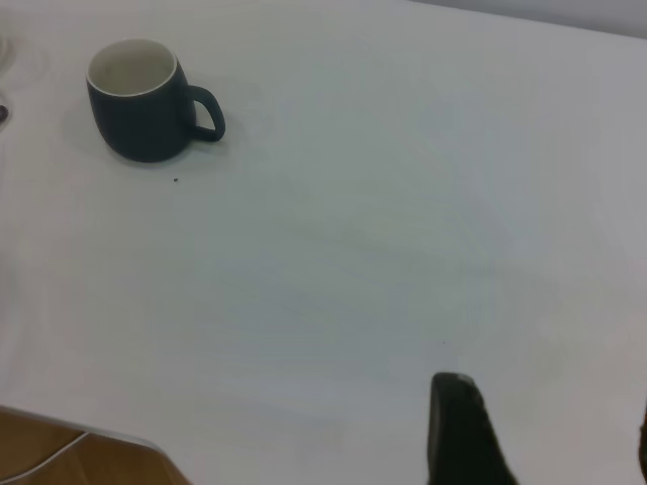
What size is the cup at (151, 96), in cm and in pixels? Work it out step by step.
Real size ≈ 10.8 cm
Edges: (131, 40), (173, 156)
Apparent size = sqrt((173 - 131)^2 + (156 - 40)^2) = 123 px
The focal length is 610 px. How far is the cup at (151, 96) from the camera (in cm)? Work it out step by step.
Depth = focal length * real size / apparent size = 610 * 10.8 / 123 = 53.6 cm
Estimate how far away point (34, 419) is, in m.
0.47
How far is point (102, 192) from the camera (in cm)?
57.7
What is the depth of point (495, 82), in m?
0.64
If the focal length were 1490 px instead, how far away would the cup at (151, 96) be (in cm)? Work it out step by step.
Depth = focal length * real size / apparent size = 1490 * 10.8 / 123 = 130.8 cm
